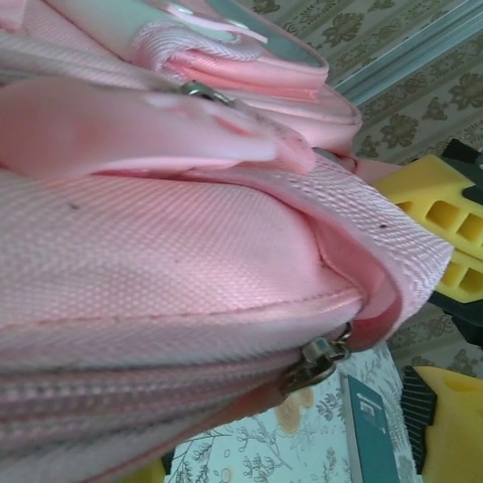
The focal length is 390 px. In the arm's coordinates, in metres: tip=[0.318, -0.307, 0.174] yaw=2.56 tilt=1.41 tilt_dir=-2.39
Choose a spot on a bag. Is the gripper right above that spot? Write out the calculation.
Bag: at (171, 266)
Spot straight below the gripper: (292, 385)
Offset right in the picture ≈ -0.044 m
Offset up in the picture ≈ 0.002 m
Picture right, in the arm's axes = (cos(yaw), sin(yaw)) = (cos(2.56), sin(2.56)) = (-0.836, 0.549)
Picture up, in the arm's axes = (-sin(yaw), cos(yaw)) = (-0.549, -0.836)
Move = offset right · picture right + offset up · picture up = -0.044 · (-0.836, 0.549) + 0.002 · (-0.549, -0.836) = (0.036, -0.026) m
Goal = tip + move = (0.318, -0.307) + (0.036, -0.026) = (0.354, -0.333) m
Length of the move = √(0.036² + (-0.026)²) = 0.044 m
Lined up (within 0.02 m)? 0.044 ≥ 0.02, so no
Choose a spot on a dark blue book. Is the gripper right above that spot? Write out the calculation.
Dark blue book: at (372, 462)
Spot straight below the gripper: (292, 385)
Offset right in the picture ≈ 0.351 m
Offset up in the picture ≈ 0.104 m (as if seen from straight overhead; perspective puts the point's pixel below the landing spot)
Picture right, in the arm's axes = (cos(yaw), sin(yaw)) = (cos(2.56), sin(2.56)) = (-0.836, 0.549)
Picture up, in the arm's axes = (-sin(yaw), cos(yaw)) = (-0.549, -0.836)
Move = offset right · picture right + offset up · picture up = 0.351 · (-0.836, 0.549) + 0.104 · (-0.549, -0.836) = (-0.351, 0.106) m
Goal = tip + move = (0.318, -0.307) + (-0.351, 0.106) = (-0.033, -0.201) m
Length of the move = √((-0.351)² + 0.106²) = 0.367 m
Lined up (within 0.02 m)? 0.367 ≥ 0.02, so no
